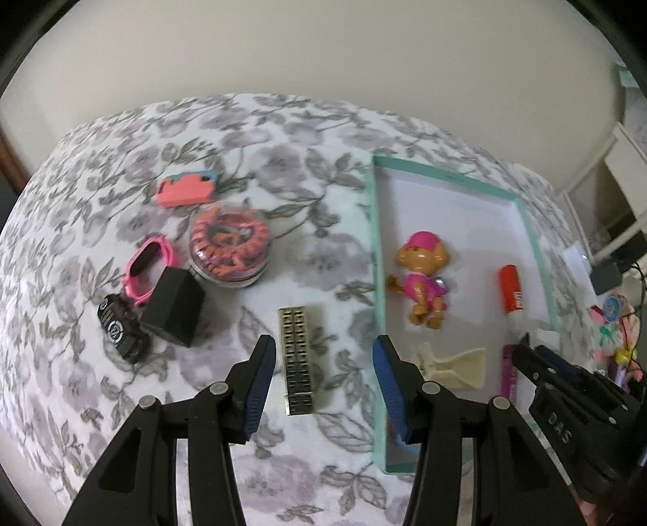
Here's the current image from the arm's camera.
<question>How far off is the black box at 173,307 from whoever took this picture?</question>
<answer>15.0 cm</answer>
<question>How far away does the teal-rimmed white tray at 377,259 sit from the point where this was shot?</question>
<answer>19.5 cm</answer>
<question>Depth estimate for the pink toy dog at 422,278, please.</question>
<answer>19.0 cm</answer>
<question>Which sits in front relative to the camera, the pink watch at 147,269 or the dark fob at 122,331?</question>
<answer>the dark fob</answer>
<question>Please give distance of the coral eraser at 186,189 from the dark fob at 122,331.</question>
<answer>15.2 cm</answer>
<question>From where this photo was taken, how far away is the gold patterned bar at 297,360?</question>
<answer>17.2 cm</answer>
